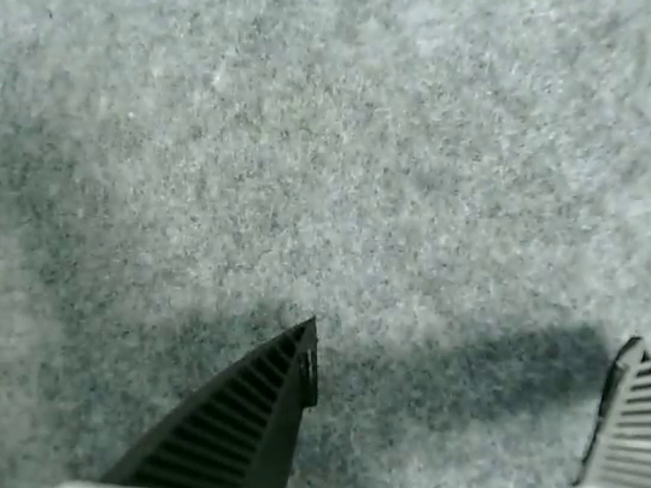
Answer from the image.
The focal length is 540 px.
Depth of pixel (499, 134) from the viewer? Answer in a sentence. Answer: Seen from the camera, pixel (499, 134) lies at a depth of 12.3 centimetres.
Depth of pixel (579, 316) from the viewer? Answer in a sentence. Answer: Seen from the camera, pixel (579, 316) lies at a depth of 11.7 centimetres.
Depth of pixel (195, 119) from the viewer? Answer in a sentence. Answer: Seen from the camera, pixel (195, 119) lies at a depth of 13.5 centimetres.
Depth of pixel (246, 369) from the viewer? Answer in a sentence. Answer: Seen from the camera, pixel (246, 369) lies at a depth of 10.4 centimetres.
